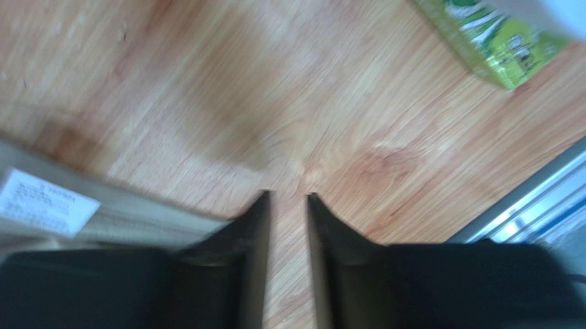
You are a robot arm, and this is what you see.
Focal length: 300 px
Where would the green box @ 503,47 land, top or bottom, once the image is given a quarter-turn counterclockwise? Return JSON.
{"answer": "top"}
Someone facing the camera is told to glance toward the green box @ 503,47. With 12 o'clock straight ahead, should they glance nearer 9 o'clock or 3 o'clock? Return JSON.
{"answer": "9 o'clock"}
